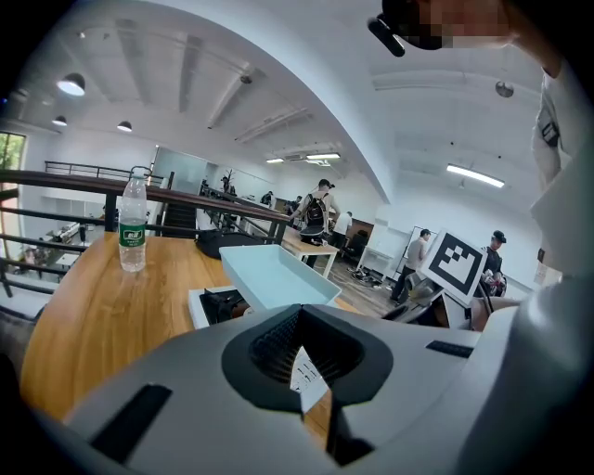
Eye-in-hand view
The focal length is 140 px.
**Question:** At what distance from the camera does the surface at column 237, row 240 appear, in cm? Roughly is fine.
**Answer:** Approximately 67cm

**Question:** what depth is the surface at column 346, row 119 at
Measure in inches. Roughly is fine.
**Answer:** Approximately 50in

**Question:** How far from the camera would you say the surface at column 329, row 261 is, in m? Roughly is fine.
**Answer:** Approximately 1.92m

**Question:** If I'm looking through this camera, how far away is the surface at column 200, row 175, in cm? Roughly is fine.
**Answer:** Approximately 438cm

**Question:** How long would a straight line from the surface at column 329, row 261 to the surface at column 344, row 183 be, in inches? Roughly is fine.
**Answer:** Approximately 144in

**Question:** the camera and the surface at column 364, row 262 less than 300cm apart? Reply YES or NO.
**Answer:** NO

